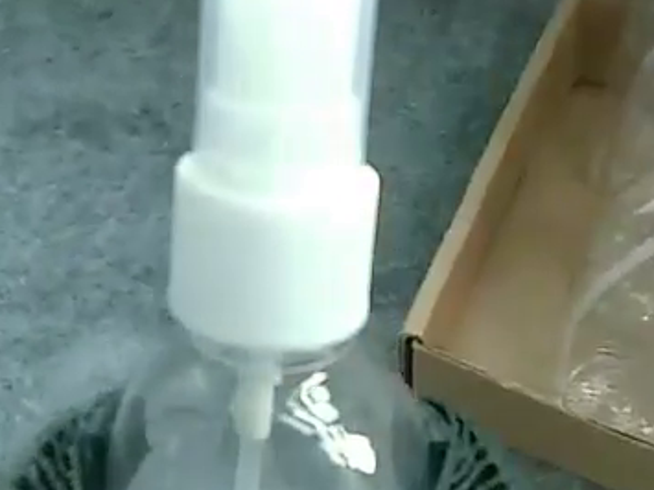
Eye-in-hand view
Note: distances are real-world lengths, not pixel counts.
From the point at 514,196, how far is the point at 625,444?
about 0.109 meters
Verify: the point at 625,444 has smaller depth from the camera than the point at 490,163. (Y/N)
Y
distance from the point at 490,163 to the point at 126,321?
about 0.129 meters
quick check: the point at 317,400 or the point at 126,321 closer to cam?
the point at 317,400
